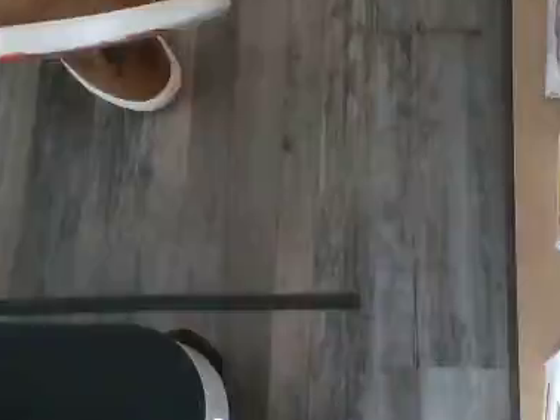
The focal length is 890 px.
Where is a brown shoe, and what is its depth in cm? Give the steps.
Pixel: (135, 76)
Edges: (86, 88), (180, 67)
Apparent size = sqrt((180 - 86)^2 + (88 - 67)^2) = 96 px
True size: about 11.5 cm
Depth = focal length * true size / apparent size = 890 * 11.5 / 96 = 106.6 cm
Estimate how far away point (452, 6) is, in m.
1.13
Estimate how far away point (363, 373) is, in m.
1.01
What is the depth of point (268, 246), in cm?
106.3
